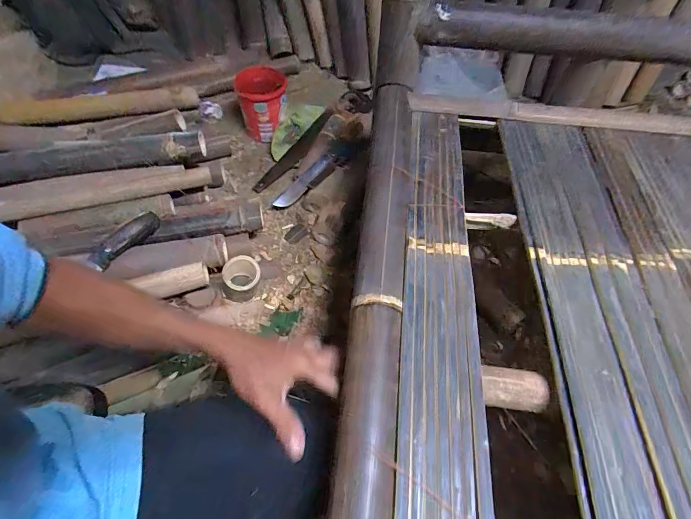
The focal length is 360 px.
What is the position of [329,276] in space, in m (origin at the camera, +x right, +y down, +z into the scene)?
(-0.038, 0.039, 0.839)

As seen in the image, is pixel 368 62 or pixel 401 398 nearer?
pixel 401 398

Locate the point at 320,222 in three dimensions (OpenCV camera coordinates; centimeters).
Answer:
(-6.3, -9.4, 90.7)

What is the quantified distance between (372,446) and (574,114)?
67.5 centimetres

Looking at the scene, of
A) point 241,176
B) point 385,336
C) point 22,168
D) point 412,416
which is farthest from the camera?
point 241,176

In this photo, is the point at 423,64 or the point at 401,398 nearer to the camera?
the point at 401,398

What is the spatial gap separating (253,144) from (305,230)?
1.165 feet

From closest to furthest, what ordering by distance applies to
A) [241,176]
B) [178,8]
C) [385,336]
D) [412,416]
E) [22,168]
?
1. [412,416]
2. [385,336]
3. [22,168]
4. [241,176]
5. [178,8]

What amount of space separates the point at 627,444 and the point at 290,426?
1.170ft

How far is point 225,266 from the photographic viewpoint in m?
0.763

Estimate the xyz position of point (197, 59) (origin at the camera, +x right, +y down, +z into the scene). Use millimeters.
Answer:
(-485, -653, 1171)

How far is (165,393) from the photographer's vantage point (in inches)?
24.36

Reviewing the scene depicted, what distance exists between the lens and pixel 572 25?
1.959ft

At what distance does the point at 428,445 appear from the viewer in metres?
0.363

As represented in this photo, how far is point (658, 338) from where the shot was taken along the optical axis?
0.416m

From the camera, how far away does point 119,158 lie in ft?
2.612

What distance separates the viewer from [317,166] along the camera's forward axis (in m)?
0.968

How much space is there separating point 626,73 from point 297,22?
3.662ft

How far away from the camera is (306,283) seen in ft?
2.742

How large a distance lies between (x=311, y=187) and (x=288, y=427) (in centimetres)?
67.9

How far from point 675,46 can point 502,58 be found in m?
0.516

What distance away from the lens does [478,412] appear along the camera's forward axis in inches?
15.04

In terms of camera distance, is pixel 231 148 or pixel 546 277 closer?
pixel 546 277
